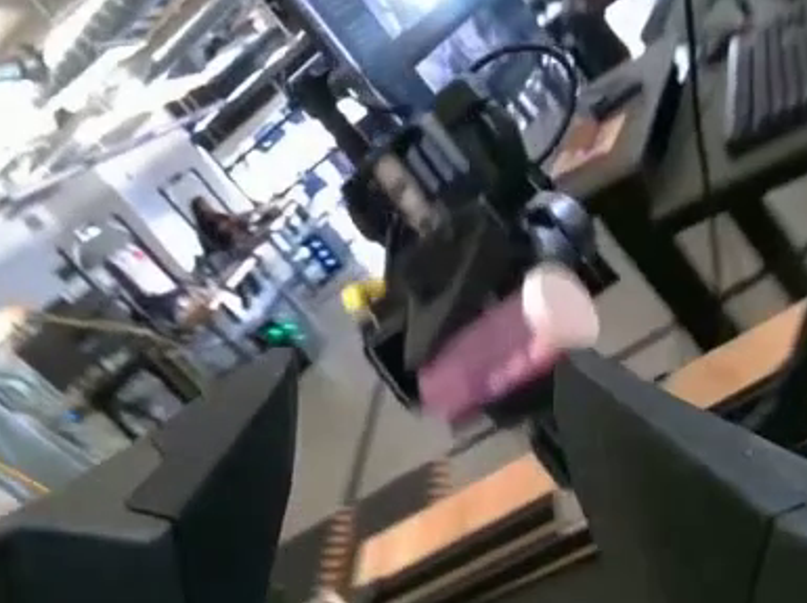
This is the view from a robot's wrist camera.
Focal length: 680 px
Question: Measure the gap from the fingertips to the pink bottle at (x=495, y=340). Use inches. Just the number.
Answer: 6

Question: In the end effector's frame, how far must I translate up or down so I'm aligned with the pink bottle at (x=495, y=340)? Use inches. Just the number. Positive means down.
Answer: 2

